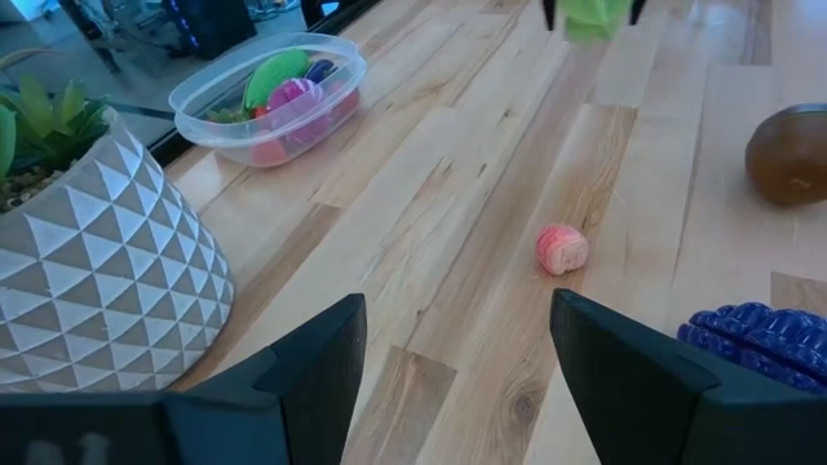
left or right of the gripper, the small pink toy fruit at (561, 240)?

right

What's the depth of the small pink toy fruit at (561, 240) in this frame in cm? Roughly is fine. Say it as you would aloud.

twenty-three centimetres

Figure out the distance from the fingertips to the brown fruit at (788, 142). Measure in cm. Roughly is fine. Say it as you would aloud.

twenty-three centimetres

